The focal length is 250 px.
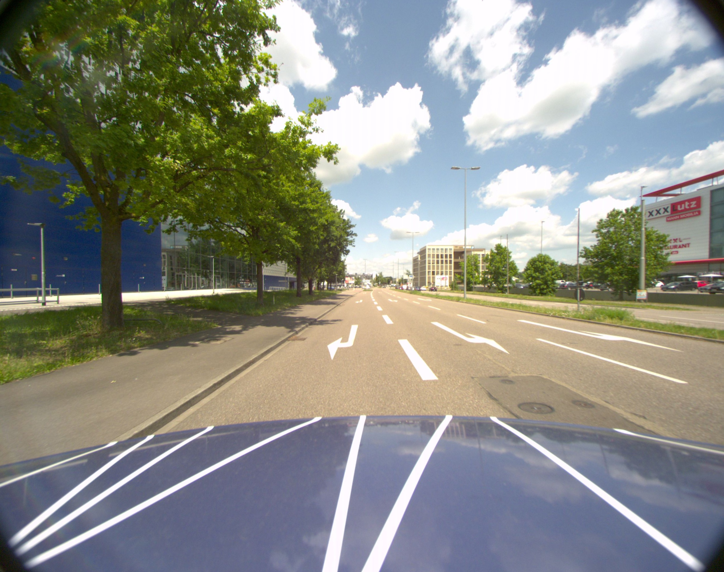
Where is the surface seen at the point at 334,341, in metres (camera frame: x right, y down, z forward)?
(-0.90, 1.65, 8.03)

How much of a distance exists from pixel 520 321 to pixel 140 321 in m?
15.8

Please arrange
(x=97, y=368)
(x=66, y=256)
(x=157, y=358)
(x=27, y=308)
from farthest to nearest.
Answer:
(x=66, y=256) > (x=27, y=308) > (x=157, y=358) > (x=97, y=368)

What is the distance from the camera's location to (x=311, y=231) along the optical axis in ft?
60.0

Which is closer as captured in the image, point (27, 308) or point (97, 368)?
point (97, 368)

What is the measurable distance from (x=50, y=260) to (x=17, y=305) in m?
7.50

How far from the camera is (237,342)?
7.49 meters

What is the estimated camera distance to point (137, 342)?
23.2 feet

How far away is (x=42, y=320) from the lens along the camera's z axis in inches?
363

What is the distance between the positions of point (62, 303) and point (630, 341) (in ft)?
87.8

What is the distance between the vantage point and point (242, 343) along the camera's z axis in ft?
24.4

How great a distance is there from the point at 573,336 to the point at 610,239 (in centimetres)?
2998

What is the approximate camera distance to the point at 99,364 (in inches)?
206

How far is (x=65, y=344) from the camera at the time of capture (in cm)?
666

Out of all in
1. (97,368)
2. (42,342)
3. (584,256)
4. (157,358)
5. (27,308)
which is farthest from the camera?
(584,256)

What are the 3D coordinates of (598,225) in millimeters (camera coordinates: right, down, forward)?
(26280, -7070, 28444)

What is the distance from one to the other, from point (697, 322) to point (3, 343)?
84.3 ft

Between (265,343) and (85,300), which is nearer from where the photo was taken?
(265,343)

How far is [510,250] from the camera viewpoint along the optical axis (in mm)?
52069

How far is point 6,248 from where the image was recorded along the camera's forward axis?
1673 cm

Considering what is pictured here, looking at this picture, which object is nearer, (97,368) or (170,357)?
(97,368)

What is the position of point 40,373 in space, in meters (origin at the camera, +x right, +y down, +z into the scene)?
(-5.70, 1.49, 4.49)

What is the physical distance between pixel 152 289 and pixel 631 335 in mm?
38056
